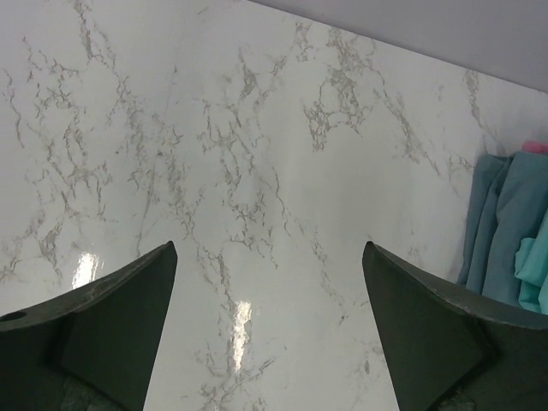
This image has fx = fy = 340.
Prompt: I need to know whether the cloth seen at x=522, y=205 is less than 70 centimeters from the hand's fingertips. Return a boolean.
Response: True

